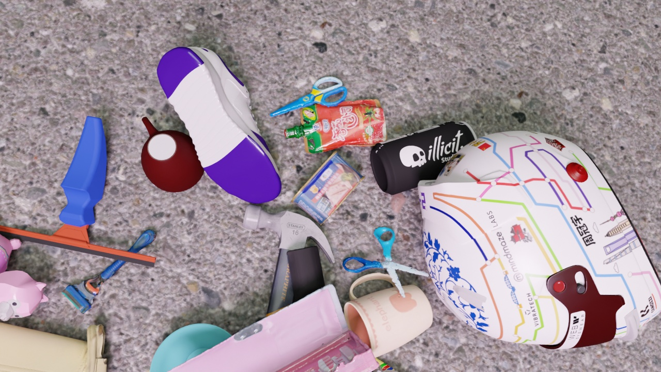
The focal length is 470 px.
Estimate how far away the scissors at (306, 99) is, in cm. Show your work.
Edges: (271, 112), (344, 100)
Actual span parallel to the image plane ≈ 11.4 cm
Apparent span = √((344 − 271)² + (112 − 100)²) = 74 px
Depth = focal length × actual span ÷ apparent span = 470 × 11.4 ÷ 74 = 72.4 cm
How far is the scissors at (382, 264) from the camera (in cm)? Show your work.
Edges: (378, 227), (425, 276)
Actual span parallel to the image plane ≈ 9.7 cm
Apparent span = √((425 − 378)² + (276 − 227)²) = 68 px
Depth = focal length × actual span ÷ apparent span = 470 × 9.7 ÷ 68 = 67.0 cm
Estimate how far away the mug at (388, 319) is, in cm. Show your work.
Edges: (352, 330), (418, 286)
Actual span parallel to the image plane ≈ 11.1 cm
Apparent span = √((418 − 352)² + (330 − 286)²) = 79 px
Depth = focal length × actual span ÷ apparent span = 470 × 11.1 ÷ 79 = 66.0 cm
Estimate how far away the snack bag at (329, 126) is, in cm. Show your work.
Edges: (283, 132), (385, 119)
Actual span parallel to the image plane ≈ 15.8 cm
Apparent span = √((385 − 283)² + (132 − 119)²) = 103 px
Depth = focal length × actual span ÷ apparent span = 470 × 15.8 ÷ 103 = 72.1 cm
